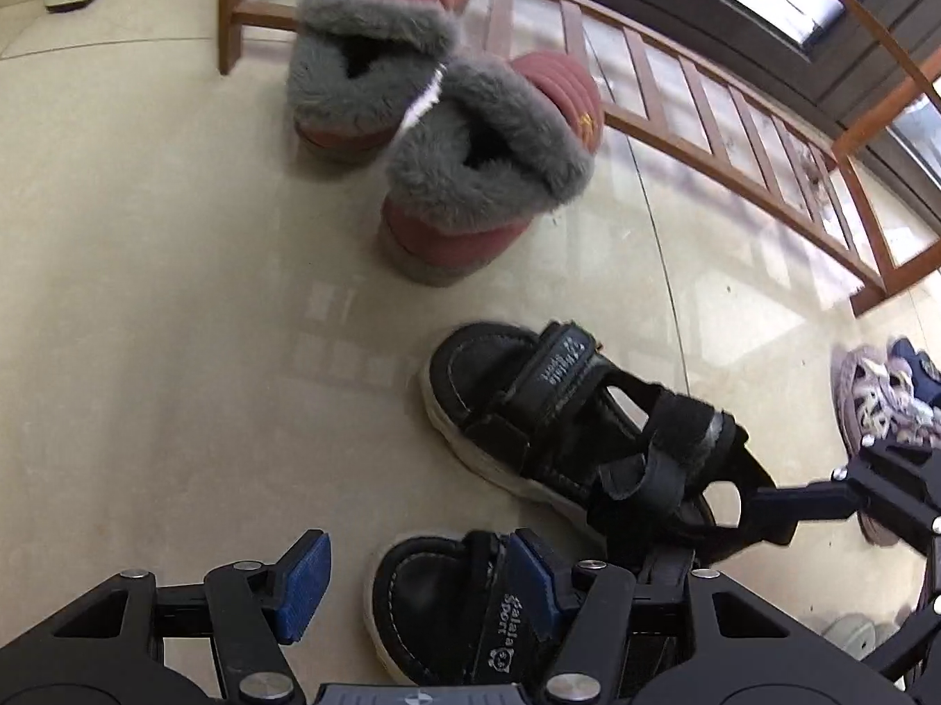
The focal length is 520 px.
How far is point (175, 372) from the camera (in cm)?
24.5
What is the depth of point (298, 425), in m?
0.25
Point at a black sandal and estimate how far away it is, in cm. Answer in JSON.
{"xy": [526, 409], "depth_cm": 22.6}
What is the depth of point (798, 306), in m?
0.40
